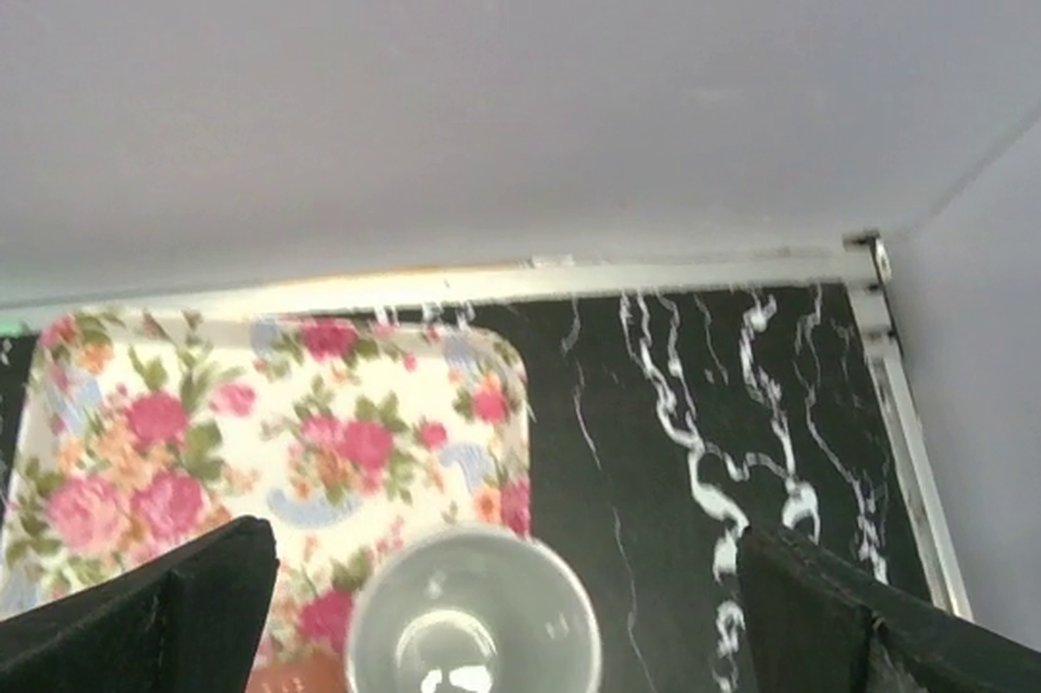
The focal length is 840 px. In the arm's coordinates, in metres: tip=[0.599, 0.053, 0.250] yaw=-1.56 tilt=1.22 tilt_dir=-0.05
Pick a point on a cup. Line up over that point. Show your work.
Cup: pixel (473, 645)
Going straight down, the gripper lands at: (440, 652)
Gap right in the image ≈ 0.014 m
Gap up in the image ≈ 0.002 m
Image right, in the arm's axes = (cos(yaw), sin(yaw)) = (cos(-1.56), sin(-1.56)) = (0.011, -1.000)
Image up, in the arm's axes = (-sin(yaw), cos(yaw)) = (1.000, 0.011)
Move = gap right × image right + gap up × image up = 0.014 × (0.011, -1.000) + 0.002 × (1.000, 0.011) = (0.002, -0.014) m
Target = tip + move = (0.599, 0.053) + (0.002, -0.014) = (0.601, 0.039) m
Distance to move = √(0.002² + (-0.014)²) = 0.014 m
Already lined up (within 0.02 m)? 0.014 < 0.02, so yes
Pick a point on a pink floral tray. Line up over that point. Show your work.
Pink floral tray: pixel (337, 429)
Going straight down, the gripper lands at: (440, 652)
Gap right in the image ≈ -0.050 m
Gap up in the image ≈ 0.099 m
Image right, in the arm's axes = (cos(yaw), sin(yaw)) = (cos(-1.56), sin(-1.56)) = (0.011, -1.000)
Image up, in the arm's axes = (-sin(yaw), cos(yaw)) = (1.000, 0.011)
Move = gap right × image right + gap up × image up = -0.050 × (0.011, -1.000) + 0.099 × (1.000, 0.011) = (0.098, 0.051) m
Target = tip + move = (0.599, 0.053) + (0.098, 0.051) = (0.697, 0.104) m
Distance to move = √(0.098² + 0.051²) = 0.110 m
Already lined up (within 0.02 m)? 0.110 ≥ 0.02, so no
